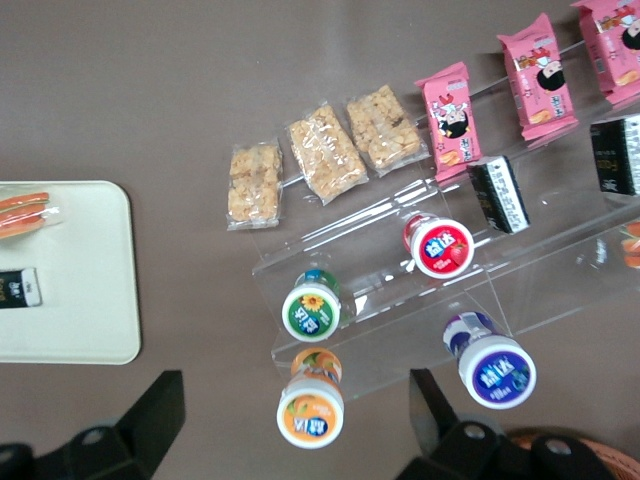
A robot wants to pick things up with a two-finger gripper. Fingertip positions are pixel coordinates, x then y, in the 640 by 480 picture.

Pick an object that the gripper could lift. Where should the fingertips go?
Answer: [[278, 295], [349, 316]]

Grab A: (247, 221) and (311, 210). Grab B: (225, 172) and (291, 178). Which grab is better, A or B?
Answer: B

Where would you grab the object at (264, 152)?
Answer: [[225, 187], [290, 186]]

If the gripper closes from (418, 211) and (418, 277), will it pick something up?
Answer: Yes

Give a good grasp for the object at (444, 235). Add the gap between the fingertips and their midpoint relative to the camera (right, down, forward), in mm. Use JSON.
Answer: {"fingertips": [[412, 275], [460, 212]], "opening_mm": 77, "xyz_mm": [111, 4, 382]}

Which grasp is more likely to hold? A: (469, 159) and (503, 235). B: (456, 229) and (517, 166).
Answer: A

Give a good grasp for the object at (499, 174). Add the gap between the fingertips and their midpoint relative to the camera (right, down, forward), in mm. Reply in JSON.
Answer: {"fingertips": [[461, 205], [525, 169]], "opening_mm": 73, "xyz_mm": [173, -54, 394]}

